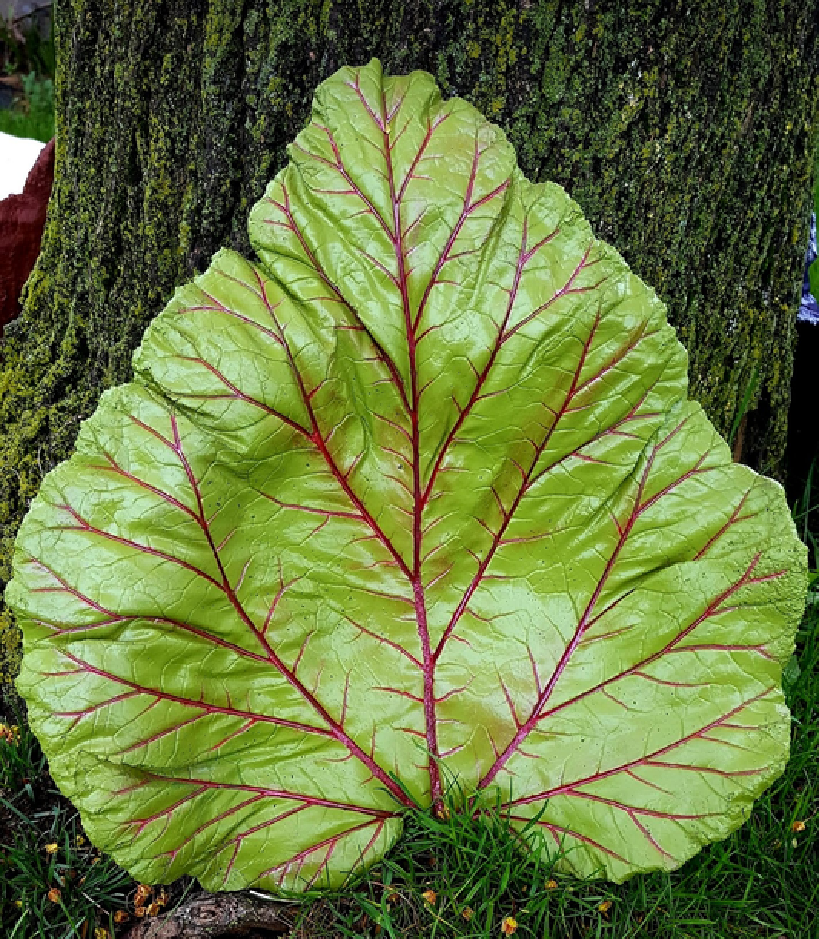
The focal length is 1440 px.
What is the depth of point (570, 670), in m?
0.911
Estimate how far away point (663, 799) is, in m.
0.896
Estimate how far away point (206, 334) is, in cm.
87.1
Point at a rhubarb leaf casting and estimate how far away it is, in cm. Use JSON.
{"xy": [407, 535], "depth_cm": 90.8}
